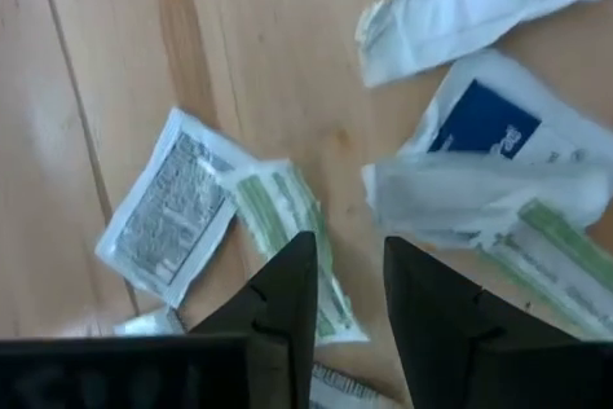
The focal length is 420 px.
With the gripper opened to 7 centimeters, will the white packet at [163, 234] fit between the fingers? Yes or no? yes
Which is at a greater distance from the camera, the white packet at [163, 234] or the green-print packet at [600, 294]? the white packet
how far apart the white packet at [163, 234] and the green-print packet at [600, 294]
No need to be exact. around 12 centimeters
